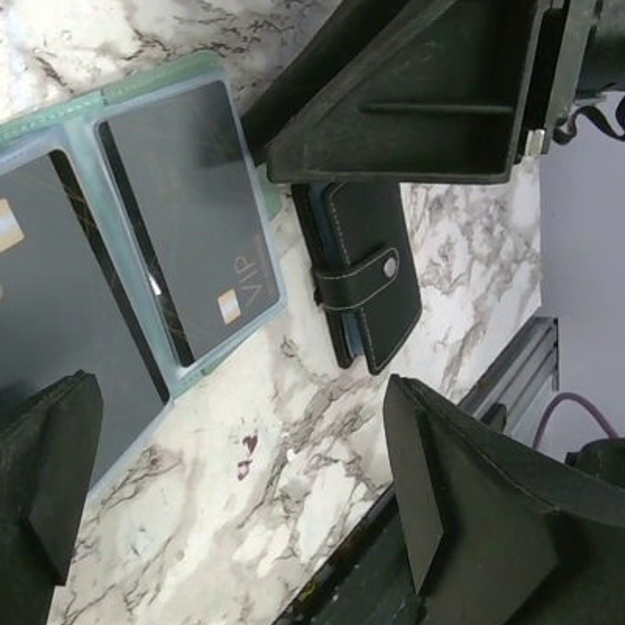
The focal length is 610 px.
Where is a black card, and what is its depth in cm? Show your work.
Location: (186, 183)
Edge pixels: (157, 101), (241, 328)
Apparent size = √((241 - 157)² + (328 - 101)²) = 242 px
Real size ≈ 8.4 cm
Depth = focal length × real size / apparent size = 610 × 8.4 / 242 = 21.2 cm
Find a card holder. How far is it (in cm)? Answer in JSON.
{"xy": [354, 229], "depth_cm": 28.0}
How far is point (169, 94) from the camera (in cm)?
19.2
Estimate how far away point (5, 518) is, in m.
0.096
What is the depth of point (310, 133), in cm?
19.6
